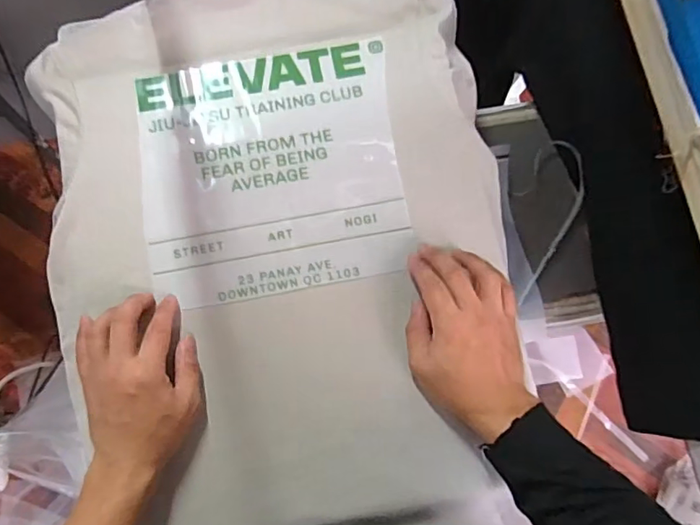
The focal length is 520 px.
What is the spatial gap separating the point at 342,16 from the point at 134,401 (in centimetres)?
45.0

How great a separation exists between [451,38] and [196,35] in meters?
0.270

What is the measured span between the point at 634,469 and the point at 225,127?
1388 millimetres

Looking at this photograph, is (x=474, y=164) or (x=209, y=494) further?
(x=474, y=164)

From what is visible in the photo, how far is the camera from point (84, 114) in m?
0.500

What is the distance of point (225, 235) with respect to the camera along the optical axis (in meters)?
0.489

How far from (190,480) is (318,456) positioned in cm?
11.3

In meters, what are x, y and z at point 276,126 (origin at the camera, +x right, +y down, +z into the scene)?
(-0.076, -0.136, 0.522)

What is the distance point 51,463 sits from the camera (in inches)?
29.46

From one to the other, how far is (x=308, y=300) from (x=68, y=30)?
38.6cm

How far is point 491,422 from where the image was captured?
42.9 cm

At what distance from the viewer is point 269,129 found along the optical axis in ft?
1.713

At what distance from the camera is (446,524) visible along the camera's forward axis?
1.514 ft

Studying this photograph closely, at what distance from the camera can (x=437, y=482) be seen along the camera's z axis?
0.463 meters

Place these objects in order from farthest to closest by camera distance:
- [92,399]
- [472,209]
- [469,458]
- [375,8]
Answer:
[375,8] → [472,209] → [469,458] → [92,399]

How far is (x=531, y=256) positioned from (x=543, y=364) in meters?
0.912

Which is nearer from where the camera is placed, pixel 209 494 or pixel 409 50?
pixel 209 494

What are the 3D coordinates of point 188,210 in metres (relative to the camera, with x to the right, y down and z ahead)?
(-0.158, -0.050, 0.491)

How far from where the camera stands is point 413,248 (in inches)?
20.01

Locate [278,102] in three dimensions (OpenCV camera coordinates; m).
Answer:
(-0.074, -0.162, 0.530)

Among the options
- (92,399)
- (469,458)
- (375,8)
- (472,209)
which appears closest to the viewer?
(92,399)

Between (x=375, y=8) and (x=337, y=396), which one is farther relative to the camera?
(x=375, y=8)

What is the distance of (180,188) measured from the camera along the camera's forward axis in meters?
0.493
